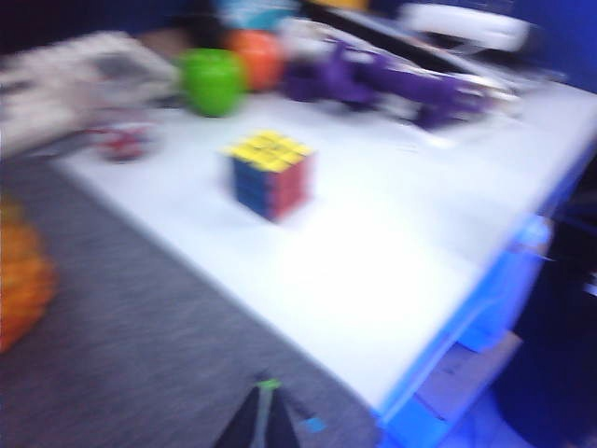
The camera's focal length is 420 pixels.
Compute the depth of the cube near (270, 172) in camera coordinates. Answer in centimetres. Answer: I'd estimate 35.9 cm.
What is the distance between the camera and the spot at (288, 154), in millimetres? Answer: I'd estimate 381 mm.
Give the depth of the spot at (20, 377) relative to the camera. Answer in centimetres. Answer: That's 24.8 cm.
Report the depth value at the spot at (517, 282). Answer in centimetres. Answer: It's roughly 64.7 cm from the lens.
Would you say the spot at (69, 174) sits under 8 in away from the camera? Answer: nope
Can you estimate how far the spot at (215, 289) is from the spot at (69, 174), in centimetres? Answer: Straight line: 20.2 cm.
